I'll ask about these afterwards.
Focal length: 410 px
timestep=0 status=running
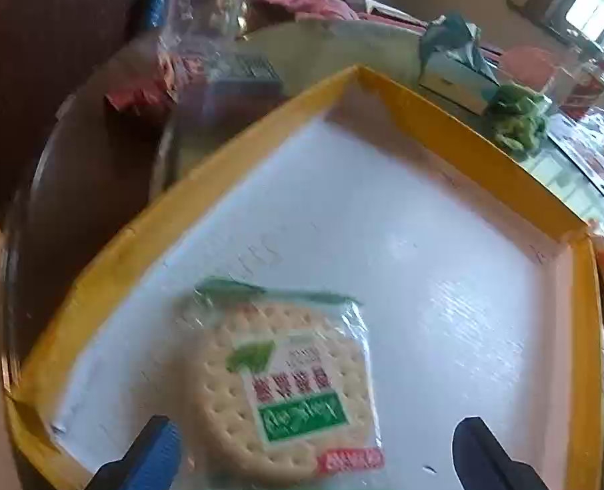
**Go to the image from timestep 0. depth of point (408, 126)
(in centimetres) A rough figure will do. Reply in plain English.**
Looks like 31 cm.

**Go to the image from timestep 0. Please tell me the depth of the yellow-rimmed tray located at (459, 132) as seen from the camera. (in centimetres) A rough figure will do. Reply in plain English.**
I'd estimate 29 cm.

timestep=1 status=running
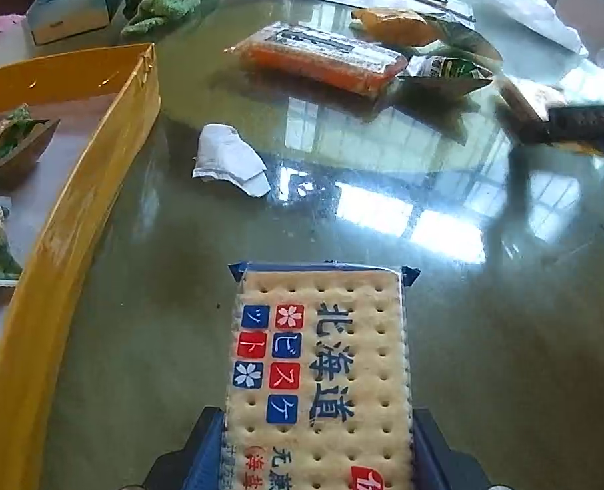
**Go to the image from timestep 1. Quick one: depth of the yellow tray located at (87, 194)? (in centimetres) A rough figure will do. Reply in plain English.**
It's 15 cm away.

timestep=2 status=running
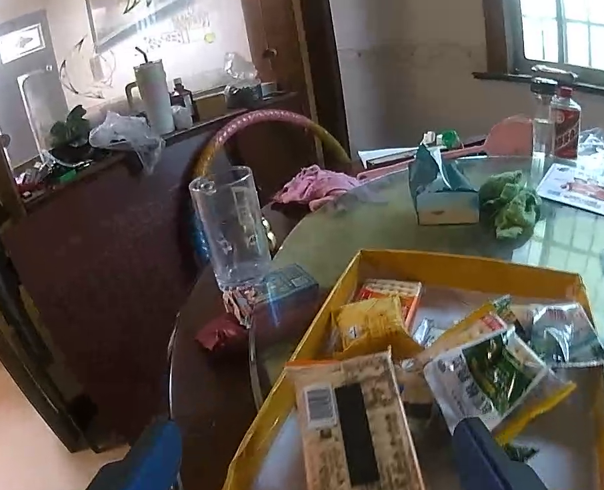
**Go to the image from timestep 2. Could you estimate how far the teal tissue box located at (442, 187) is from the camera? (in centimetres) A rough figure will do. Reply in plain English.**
51 cm from the camera.

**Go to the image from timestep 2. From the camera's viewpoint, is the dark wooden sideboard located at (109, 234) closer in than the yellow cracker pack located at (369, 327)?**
no

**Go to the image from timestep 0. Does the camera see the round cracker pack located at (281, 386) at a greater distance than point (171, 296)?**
no

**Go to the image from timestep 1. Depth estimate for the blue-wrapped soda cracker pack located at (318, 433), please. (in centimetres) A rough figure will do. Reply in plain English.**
It's 10 cm away.

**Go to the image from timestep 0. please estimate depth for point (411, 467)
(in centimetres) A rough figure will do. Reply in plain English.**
Approximately 15 cm.

